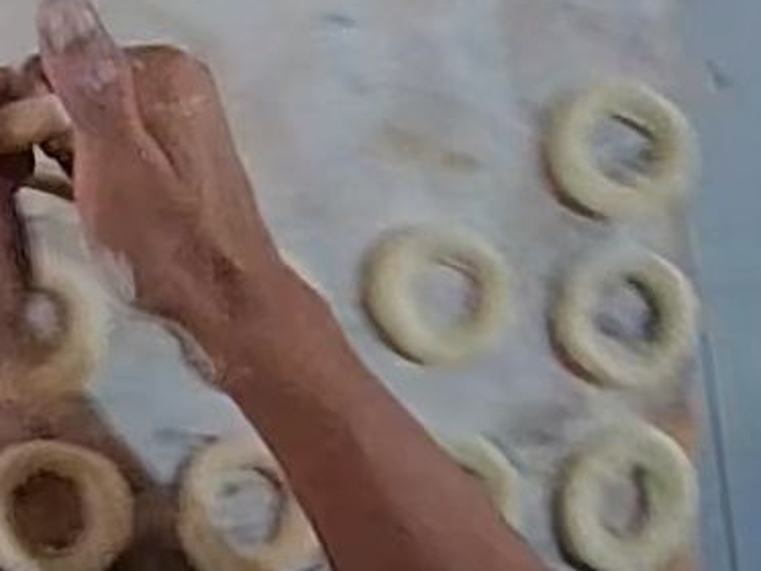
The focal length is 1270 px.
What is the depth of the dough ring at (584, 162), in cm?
55.1
